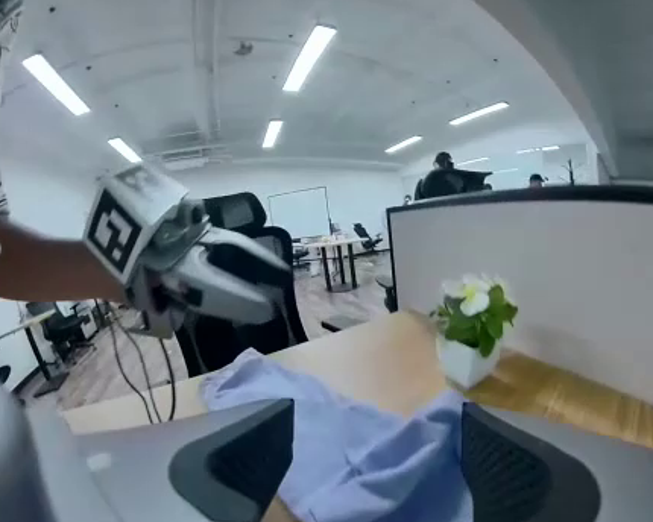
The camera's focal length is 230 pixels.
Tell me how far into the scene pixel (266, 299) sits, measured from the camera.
20 centimetres from the camera.
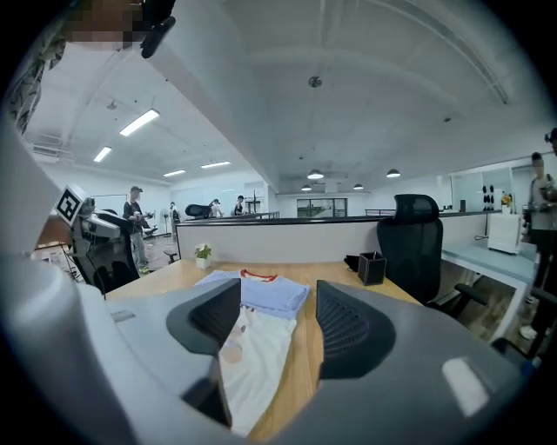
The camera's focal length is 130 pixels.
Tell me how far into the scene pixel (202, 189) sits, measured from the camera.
542 centimetres from the camera.
